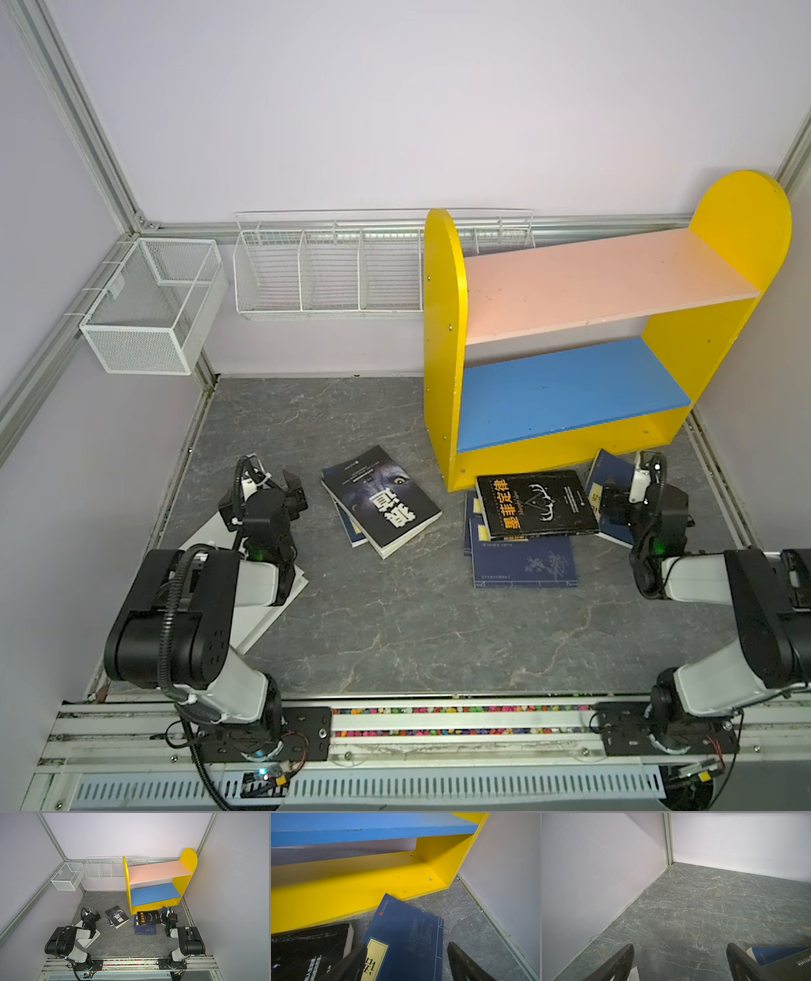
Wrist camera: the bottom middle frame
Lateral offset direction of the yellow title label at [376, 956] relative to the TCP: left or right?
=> left
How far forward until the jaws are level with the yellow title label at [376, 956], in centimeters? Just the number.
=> 2.1
